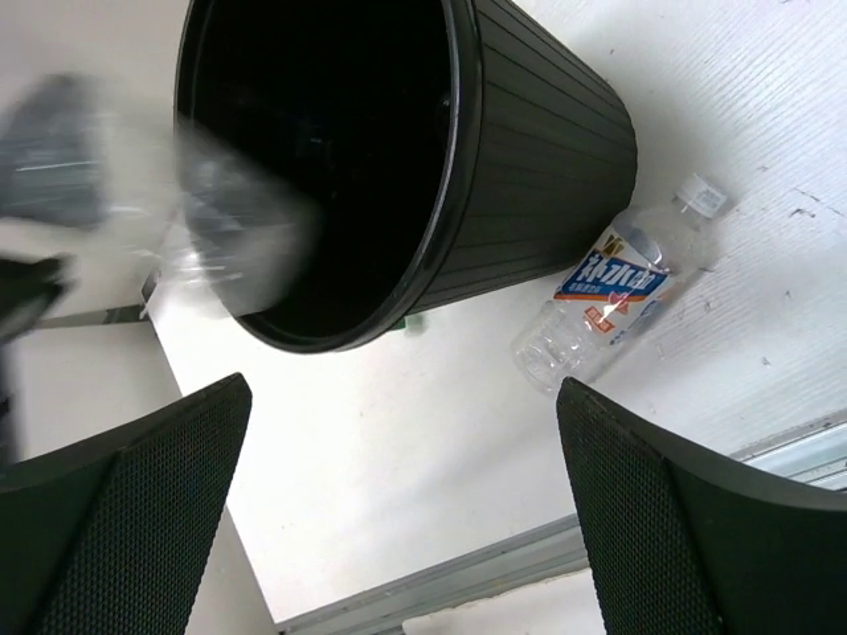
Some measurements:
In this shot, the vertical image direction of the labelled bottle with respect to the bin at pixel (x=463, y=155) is down.
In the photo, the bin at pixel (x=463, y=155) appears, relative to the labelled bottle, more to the left.
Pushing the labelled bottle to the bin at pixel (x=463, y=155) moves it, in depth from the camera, closer
